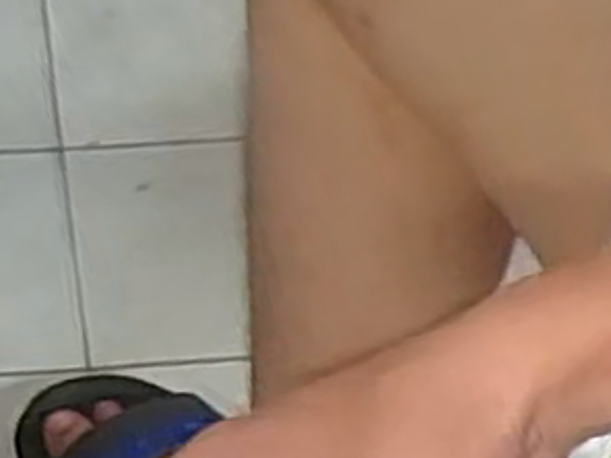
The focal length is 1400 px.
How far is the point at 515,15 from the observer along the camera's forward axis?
40.6 centimetres

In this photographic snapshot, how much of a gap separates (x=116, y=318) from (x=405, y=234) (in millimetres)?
398

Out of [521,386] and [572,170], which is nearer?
[521,386]

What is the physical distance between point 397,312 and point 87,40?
58.9cm

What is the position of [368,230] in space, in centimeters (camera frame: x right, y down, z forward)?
(2.3, 0.0, 51.8)

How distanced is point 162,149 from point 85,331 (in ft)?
0.56

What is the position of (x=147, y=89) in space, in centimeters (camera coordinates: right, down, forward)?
(-11.6, -10.3, 102.5)

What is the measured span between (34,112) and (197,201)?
0.453 feet

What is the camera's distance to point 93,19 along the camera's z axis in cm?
107.7

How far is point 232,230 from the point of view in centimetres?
94.1

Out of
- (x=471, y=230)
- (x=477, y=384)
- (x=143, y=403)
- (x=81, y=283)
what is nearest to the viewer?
(x=477, y=384)

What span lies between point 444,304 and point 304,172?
7.4cm

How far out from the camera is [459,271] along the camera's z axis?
52.6 cm

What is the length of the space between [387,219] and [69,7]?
24.61 inches

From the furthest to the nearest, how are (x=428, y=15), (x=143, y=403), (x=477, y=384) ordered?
(x=143, y=403) → (x=428, y=15) → (x=477, y=384)

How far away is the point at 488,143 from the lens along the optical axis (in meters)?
0.43

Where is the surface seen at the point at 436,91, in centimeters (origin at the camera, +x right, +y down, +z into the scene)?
(4.0, -4.2, 43.8)

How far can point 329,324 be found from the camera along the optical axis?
540 mm

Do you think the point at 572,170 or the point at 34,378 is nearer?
the point at 572,170

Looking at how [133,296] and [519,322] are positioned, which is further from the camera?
[133,296]

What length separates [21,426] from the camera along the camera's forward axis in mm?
808

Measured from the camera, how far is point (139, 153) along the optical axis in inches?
38.62

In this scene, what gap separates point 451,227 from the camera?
0.52 metres
